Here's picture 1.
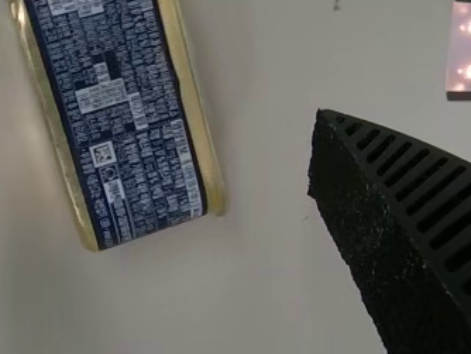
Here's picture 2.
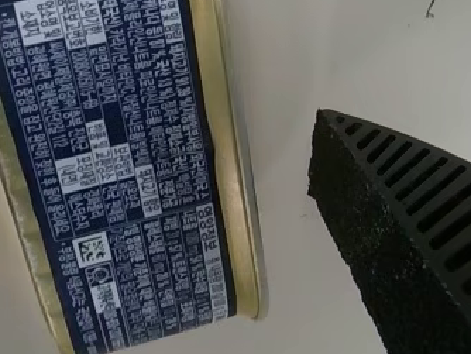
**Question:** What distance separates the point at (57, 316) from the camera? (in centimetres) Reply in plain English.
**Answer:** Somewhere near 12.2 centimeters.

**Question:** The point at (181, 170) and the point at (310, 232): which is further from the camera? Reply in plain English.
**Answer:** It would be the point at (310, 232).

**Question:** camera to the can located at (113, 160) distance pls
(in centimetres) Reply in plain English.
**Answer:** The camera is 11.0 centimeters from the can located at (113, 160).

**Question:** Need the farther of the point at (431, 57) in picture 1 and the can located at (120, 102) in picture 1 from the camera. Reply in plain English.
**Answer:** The point at (431, 57) in picture 1 is farther.

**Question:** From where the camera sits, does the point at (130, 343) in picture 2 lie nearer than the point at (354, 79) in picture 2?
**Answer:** yes

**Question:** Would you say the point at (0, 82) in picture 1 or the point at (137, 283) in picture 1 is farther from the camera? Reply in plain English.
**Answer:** It's the point at (137, 283) in picture 1.

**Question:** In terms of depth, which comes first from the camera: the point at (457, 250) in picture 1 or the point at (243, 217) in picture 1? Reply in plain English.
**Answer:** Should be the point at (457, 250) in picture 1.

